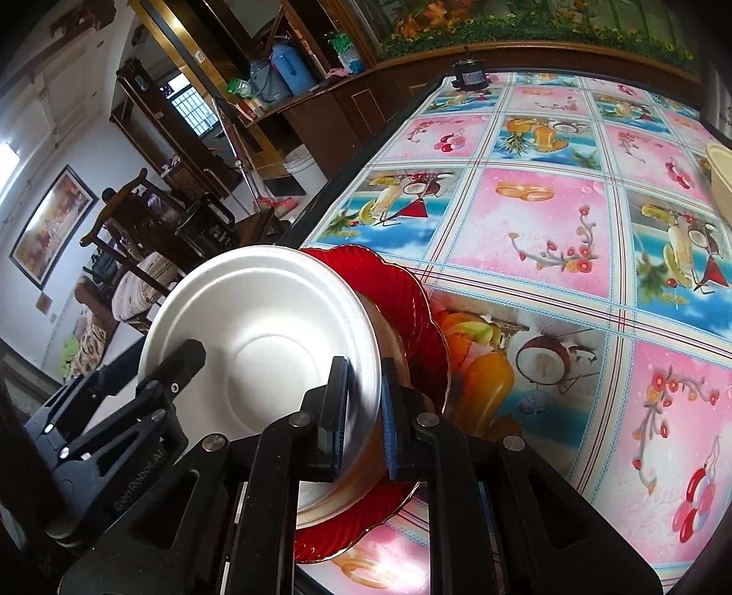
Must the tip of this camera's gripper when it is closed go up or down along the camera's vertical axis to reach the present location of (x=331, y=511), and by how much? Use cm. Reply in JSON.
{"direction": "down", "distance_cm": 5.2}

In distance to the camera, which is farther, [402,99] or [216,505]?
[402,99]

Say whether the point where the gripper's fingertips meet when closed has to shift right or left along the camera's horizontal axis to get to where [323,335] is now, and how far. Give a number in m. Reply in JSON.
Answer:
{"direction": "left", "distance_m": 0.022}

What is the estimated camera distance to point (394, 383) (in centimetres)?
9.8

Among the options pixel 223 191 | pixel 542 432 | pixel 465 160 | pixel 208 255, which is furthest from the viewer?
pixel 223 191

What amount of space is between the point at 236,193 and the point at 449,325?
3514mm

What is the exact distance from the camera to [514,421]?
123 mm

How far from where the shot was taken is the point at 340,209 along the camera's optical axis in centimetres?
30.4

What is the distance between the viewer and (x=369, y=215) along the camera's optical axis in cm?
27.5

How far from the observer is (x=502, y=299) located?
0.544 ft

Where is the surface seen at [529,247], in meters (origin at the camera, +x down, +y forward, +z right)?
(-0.037, 0.176, 0.121)

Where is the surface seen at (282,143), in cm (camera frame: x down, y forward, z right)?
(-114.7, 180.0, -59.2)

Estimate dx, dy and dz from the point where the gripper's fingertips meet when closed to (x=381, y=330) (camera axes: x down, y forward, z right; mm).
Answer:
(-22, 2, 8)

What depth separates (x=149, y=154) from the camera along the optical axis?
119.53 inches

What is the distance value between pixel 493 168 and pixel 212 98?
87.17 inches

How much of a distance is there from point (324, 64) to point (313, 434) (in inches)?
65.53

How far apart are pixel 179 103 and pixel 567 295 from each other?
5.390 metres

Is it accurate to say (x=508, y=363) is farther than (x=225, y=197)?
No

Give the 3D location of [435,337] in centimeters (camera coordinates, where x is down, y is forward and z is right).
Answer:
(1.8, 12.7, 3.4)

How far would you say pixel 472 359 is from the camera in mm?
154

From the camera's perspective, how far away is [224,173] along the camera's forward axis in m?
3.094

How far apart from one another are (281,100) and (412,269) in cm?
171.4

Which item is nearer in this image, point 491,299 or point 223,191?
point 491,299

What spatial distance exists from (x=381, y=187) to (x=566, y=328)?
23.6 centimetres

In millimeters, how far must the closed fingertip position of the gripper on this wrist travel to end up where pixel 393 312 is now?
38

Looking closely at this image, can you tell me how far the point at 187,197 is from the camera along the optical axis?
328.6cm

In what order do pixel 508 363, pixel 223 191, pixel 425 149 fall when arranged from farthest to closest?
pixel 223 191
pixel 425 149
pixel 508 363
